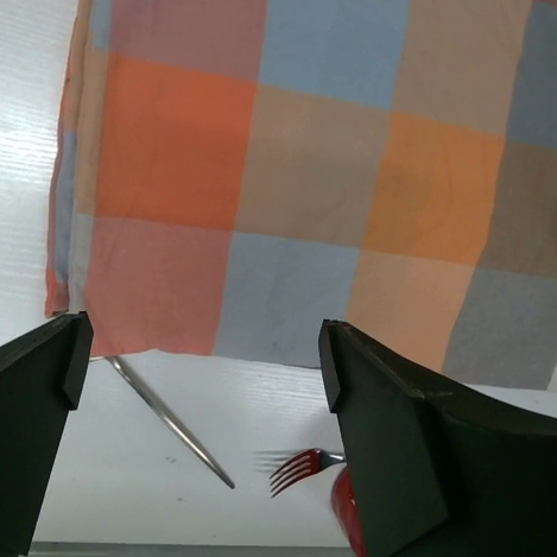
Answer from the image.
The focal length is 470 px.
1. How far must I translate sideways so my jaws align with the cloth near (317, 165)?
From here, 0.074m to the right.
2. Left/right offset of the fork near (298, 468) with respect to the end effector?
Should be 0.074m to the right.
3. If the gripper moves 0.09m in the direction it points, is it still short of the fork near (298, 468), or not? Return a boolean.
false
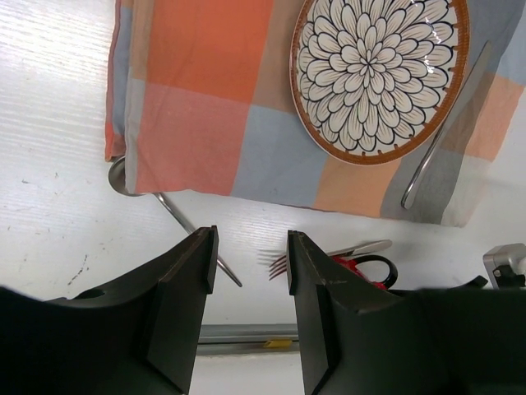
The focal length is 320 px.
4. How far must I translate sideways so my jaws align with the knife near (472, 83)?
From here, 0.262m to the right.
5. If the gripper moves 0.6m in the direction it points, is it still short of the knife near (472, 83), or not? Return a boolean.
false
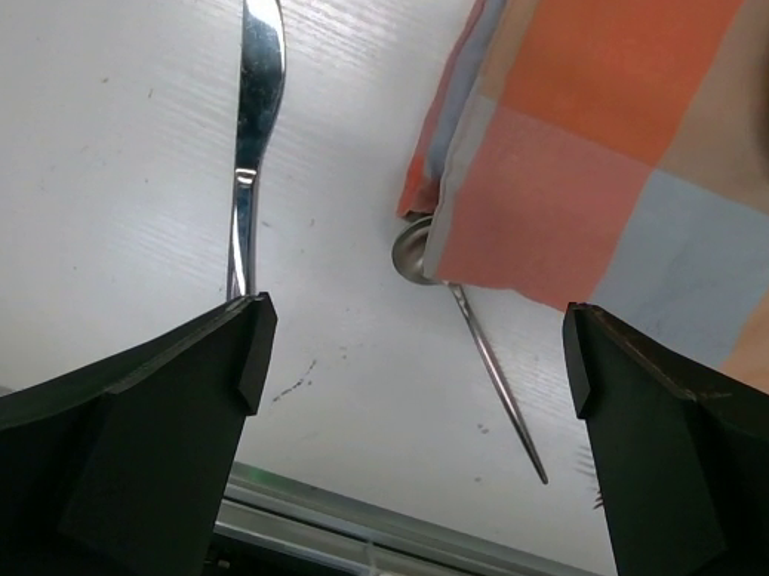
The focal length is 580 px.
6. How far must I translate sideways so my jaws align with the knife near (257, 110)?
From here, 0.092m to the left.
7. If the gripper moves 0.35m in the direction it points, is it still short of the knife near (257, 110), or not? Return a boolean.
false
